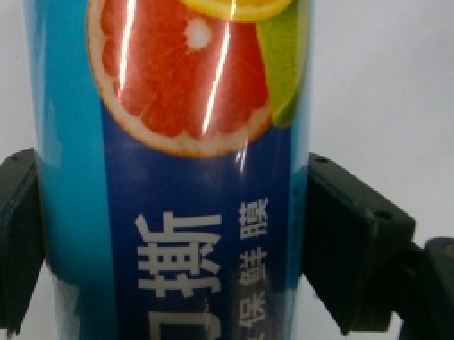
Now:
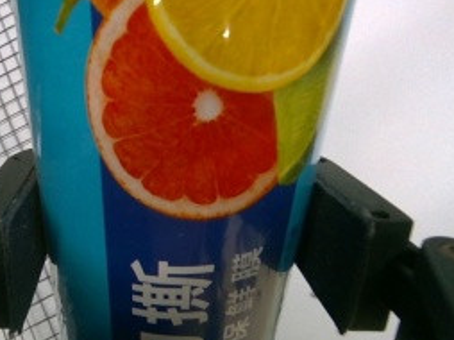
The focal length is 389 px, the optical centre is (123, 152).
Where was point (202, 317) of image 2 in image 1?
moved
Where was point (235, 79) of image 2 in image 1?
moved
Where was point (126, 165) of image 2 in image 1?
moved
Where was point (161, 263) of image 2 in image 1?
moved
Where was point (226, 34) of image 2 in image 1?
moved
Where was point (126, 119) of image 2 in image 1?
moved
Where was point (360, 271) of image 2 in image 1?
on the gripper
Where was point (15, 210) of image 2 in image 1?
on the gripper
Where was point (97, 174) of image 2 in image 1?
moved
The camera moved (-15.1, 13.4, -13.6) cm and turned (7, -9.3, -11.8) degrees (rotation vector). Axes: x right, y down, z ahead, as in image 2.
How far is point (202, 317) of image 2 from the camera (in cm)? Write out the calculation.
In image 1: it moved, so can't triangulate
Estimated depth ≈ 7.1 cm
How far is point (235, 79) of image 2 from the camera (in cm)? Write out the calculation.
In image 1: it moved, so can't triangulate
Estimated depth ≈ 5.5 cm
